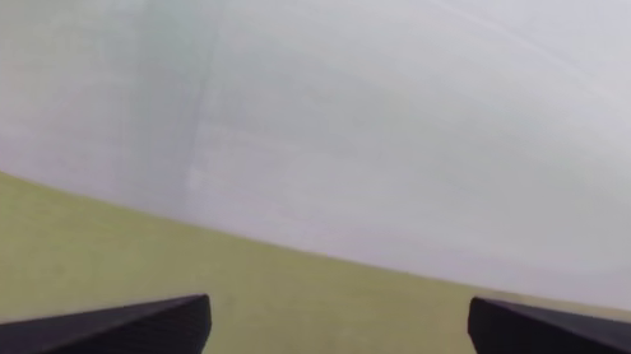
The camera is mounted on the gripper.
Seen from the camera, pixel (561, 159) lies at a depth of 46.6cm.
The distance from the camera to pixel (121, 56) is 39.6cm.
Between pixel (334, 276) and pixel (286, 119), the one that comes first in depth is pixel (334, 276).
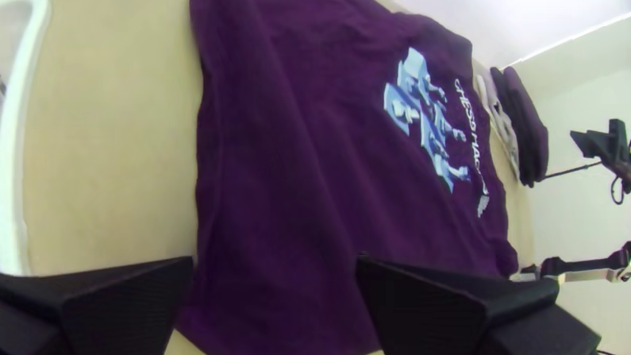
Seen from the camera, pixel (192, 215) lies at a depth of 17.3cm.
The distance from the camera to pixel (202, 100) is 19.0cm.
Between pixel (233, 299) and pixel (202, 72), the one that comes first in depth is pixel (233, 299).
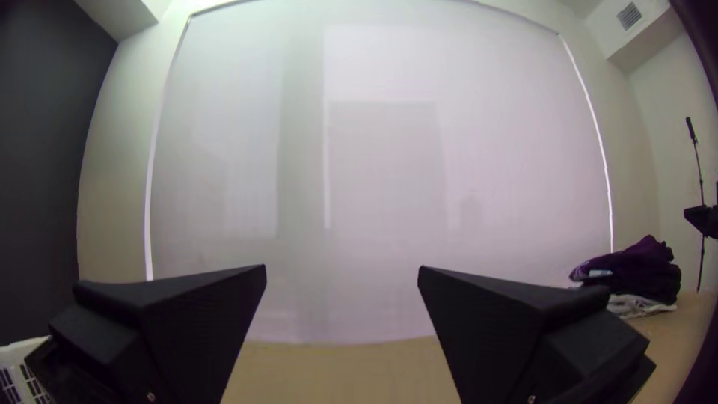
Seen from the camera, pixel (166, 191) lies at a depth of 69.6cm.
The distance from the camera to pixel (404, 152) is 70.7cm.
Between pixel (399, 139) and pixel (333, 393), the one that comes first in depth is pixel (333, 393).
